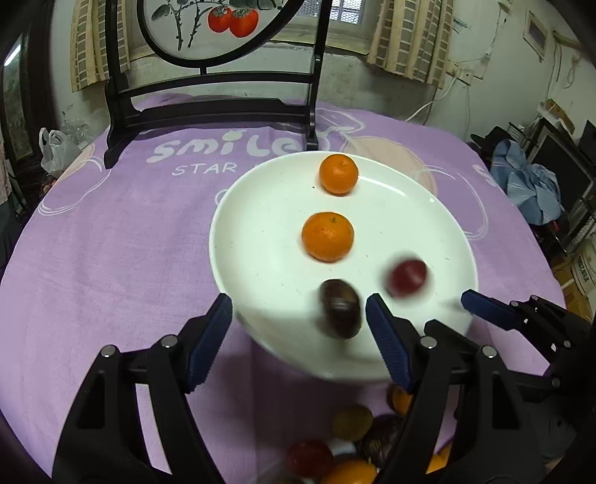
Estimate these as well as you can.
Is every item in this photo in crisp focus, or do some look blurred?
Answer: Some look blurred
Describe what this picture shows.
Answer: Black gripper fingers reach toward a large white plate holding two orange citrus fruits and two dark round items, set on a purple cloth with more fruit in front.
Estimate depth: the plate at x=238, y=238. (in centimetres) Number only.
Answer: 19.6
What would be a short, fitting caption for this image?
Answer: Robot grippers over a fruit plate
